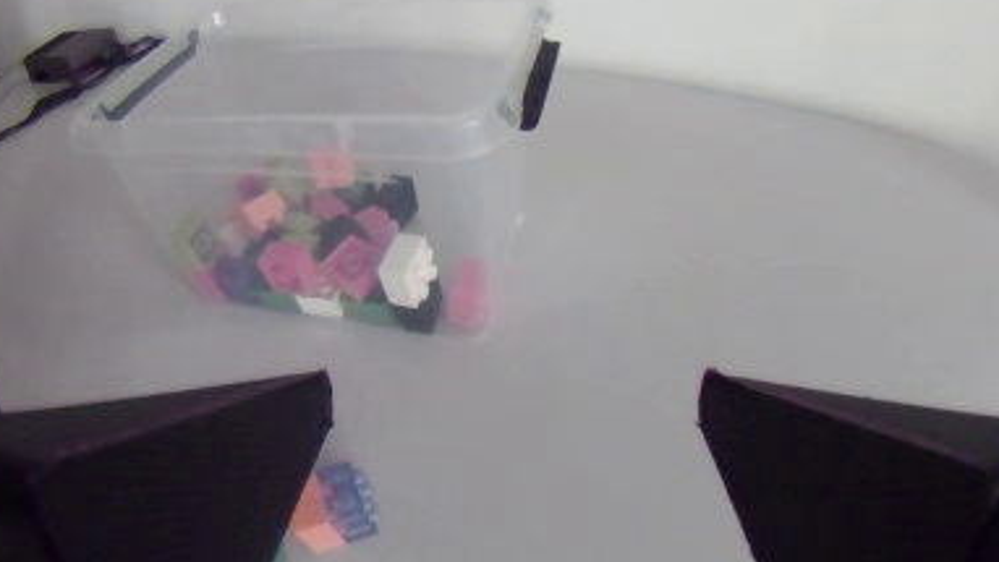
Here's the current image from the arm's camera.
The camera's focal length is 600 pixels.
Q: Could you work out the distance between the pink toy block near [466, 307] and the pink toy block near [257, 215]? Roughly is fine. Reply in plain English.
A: Just about 14 cm.
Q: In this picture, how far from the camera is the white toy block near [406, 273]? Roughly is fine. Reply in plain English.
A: 34 cm.
